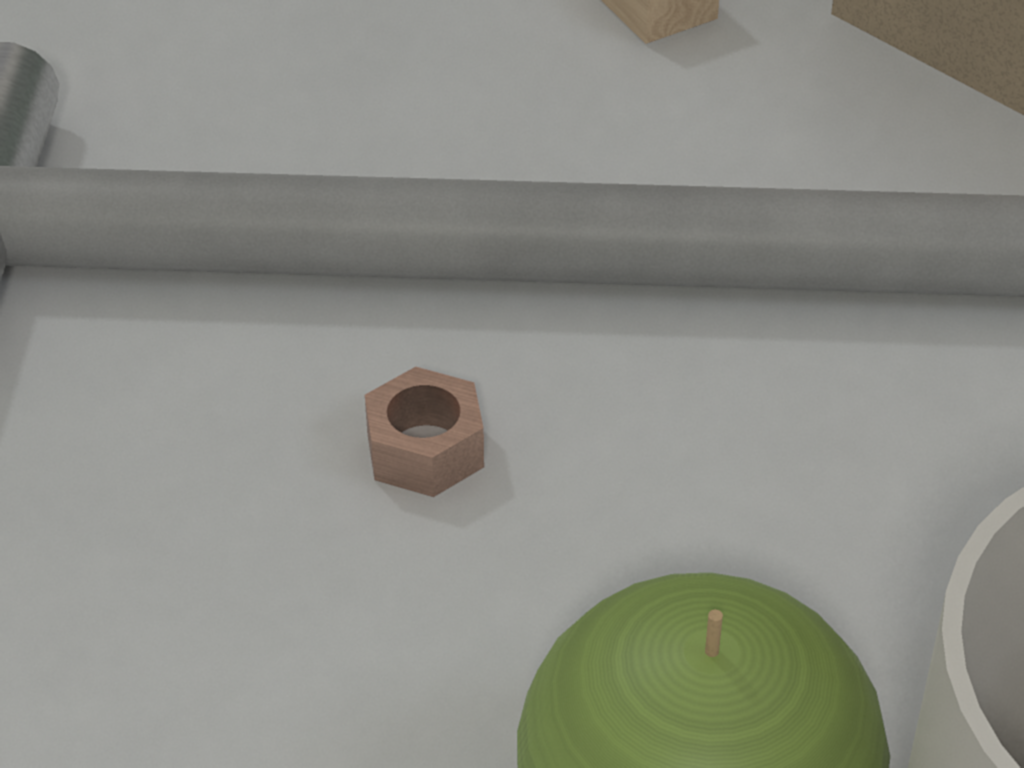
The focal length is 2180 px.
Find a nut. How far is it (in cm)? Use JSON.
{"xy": [424, 408], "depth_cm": 51.1}
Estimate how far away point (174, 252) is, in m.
0.539
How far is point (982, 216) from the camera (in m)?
0.530
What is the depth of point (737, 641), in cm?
38.9
